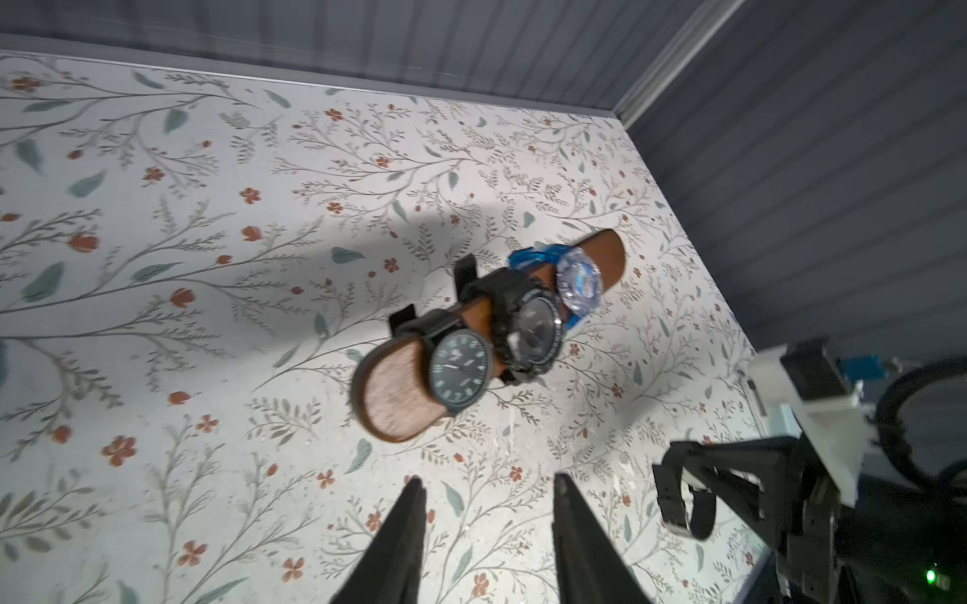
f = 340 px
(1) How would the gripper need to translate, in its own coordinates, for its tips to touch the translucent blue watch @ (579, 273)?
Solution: Right 6.5 centimetres, up 0.1 centimetres and forward 14.9 centimetres
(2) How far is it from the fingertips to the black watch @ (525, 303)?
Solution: 11.2 centimetres
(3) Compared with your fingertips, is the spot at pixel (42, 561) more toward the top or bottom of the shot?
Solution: Bottom
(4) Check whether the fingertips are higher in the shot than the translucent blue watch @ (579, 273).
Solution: No
